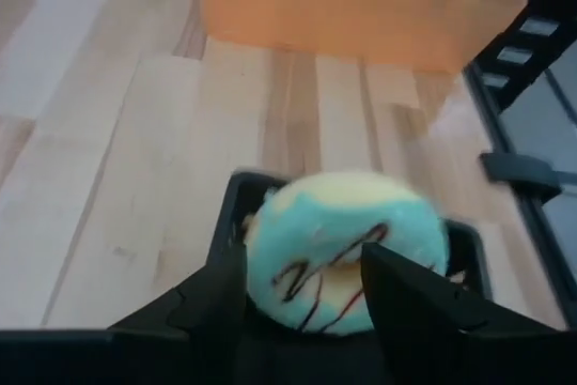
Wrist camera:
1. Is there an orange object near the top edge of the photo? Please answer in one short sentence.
Yes, there is an orange object near the top edge.
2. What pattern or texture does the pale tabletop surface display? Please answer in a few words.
Wood grain in parallel planks
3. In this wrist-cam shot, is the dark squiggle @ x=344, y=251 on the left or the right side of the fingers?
right
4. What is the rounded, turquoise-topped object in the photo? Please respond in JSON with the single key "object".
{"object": "donut"}
